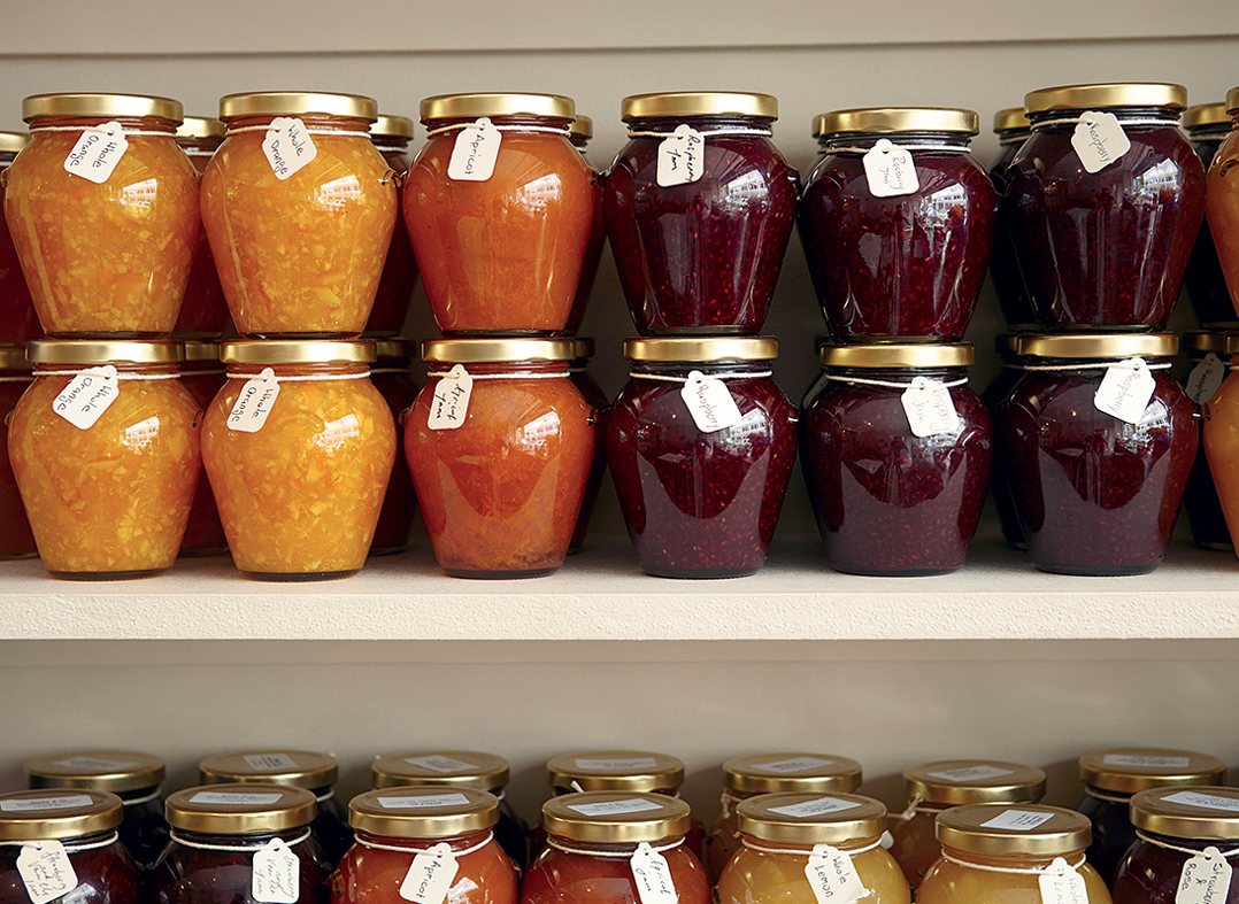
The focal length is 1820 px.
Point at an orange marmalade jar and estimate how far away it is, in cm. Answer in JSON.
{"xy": [299, 213], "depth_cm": 77.3}
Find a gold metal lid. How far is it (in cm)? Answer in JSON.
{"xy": [1014, 829], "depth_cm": 76.2}
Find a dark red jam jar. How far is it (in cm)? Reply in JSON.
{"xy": [1105, 208], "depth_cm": 77.1}
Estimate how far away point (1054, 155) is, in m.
0.781
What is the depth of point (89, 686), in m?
0.936
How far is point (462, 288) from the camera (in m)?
0.792
